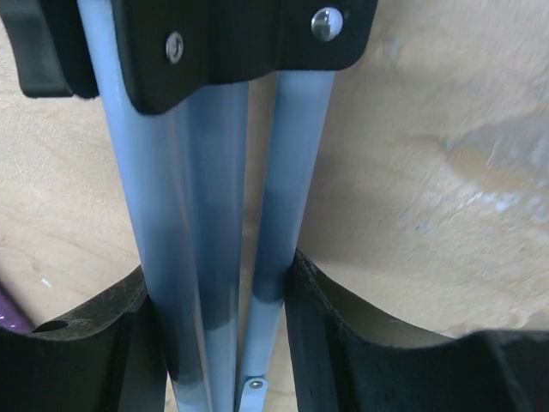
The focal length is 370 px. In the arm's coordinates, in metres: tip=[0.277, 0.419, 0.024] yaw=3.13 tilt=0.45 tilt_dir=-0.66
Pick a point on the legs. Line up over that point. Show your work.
Legs: pixel (207, 215)
Spot straight below the gripper: (229, 276)
Gap right in the picture ≈ 0.006 m (measured parallel to the ground, though from here the point appears left of the landing spot)
Gap up in the picture ≈ 0.049 m
Picture right, in the arm's axes = (cos(yaw), sin(yaw)) = (cos(3.13), sin(3.13)) = (-1.000, 0.012)
Picture up, in the arm's axes = (-sin(yaw), cos(yaw)) = (-0.012, -1.000)
Move = gap right * picture right + gap up * picture up = 0.006 * (-1.000, 0.012) + 0.049 * (-0.012, -1.000) = (-0.007, -0.049) m
Target = tip + move = (0.277, 0.419) + (-0.007, -0.049) = (0.270, 0.370) m
Length of the move = sqrt((-0.007)^2 + (-0.049)^2) = 0.049 m
Lined up before moving (within 0.02 m)? 0.049 >= 0.02, so no
